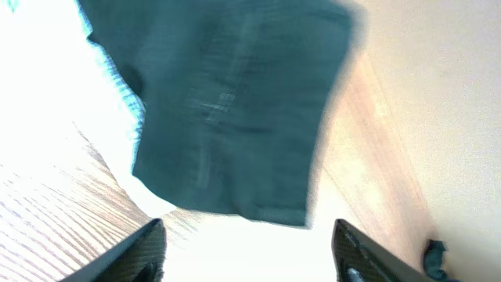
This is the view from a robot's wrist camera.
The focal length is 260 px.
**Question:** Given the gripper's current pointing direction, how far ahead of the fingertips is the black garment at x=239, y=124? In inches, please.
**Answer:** 3.7 inches.

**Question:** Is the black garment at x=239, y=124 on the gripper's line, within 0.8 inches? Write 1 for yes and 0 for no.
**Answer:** 1

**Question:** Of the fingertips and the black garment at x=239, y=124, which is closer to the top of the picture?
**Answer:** The black garment at x=239, y=124.

